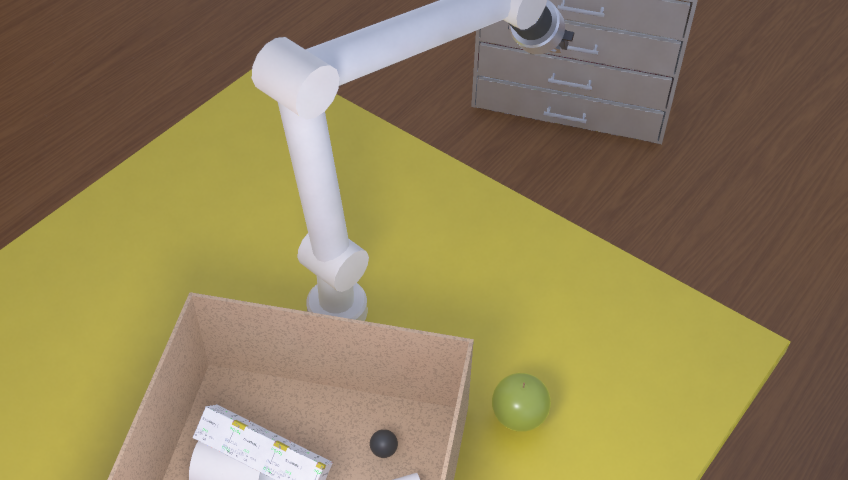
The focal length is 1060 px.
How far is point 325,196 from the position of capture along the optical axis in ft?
4.630

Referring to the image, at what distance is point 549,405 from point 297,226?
0.548 meters

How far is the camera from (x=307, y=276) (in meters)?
1.712

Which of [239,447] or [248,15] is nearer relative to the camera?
[239,447]

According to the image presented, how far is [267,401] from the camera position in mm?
1551

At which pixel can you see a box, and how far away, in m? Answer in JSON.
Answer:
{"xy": [258, 447], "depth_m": 1.346}

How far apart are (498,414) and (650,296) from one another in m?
0.361

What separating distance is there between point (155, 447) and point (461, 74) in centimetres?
202.6

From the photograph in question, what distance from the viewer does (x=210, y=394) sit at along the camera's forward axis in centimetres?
155.8

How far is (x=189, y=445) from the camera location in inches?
59.10

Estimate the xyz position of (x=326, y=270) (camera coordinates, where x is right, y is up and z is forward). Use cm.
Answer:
(-14.0, -4.4, 152.5)

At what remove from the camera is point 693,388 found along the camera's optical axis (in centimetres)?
157.9

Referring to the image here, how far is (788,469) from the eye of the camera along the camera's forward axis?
7.690 feet

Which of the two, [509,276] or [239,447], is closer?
[239,447]

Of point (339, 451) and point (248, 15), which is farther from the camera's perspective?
point (248, 15)

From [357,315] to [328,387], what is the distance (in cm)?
12.2

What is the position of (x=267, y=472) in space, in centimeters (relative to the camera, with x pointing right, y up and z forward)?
(-19.8, -29.4, 134.1)

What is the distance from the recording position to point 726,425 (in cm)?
153.7
